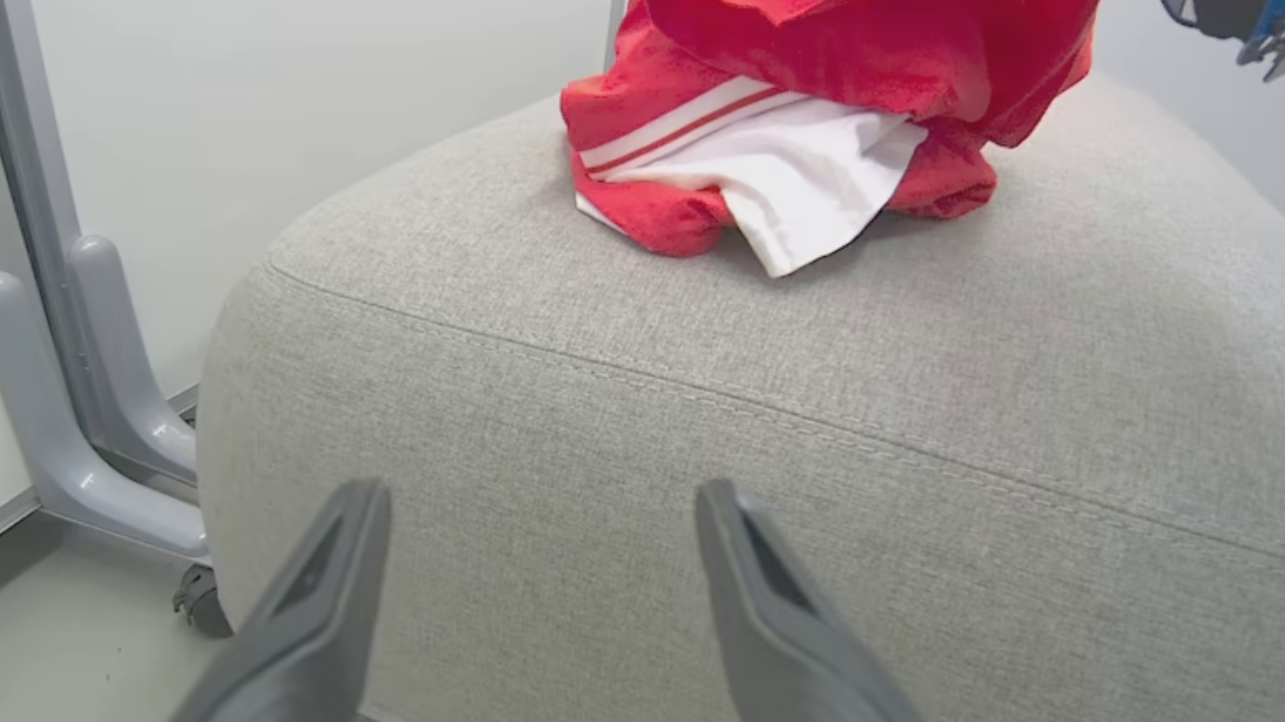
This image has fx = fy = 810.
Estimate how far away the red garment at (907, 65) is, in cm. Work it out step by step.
Physical size ≈ 18.8 cm
Endpoints: (613, 65), (1088, 65)
Apparent size = 1088 − 613 = 475 px
Depth = focal length × physical size ÷ apparent size = 810 × 18.8 ÷ 475 = 32.1 cm
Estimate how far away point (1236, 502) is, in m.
0.24
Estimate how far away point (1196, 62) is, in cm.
106.8
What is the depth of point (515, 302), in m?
0.32
